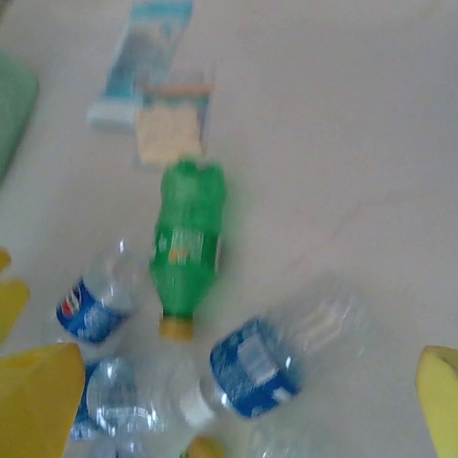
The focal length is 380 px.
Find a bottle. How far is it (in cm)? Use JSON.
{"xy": [193, 190], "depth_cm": 32.3}
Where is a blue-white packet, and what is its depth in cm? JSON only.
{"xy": [156, 26], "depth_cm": 45.8}
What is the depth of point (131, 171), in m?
0.43
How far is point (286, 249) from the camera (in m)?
0.34
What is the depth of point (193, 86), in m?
0.42
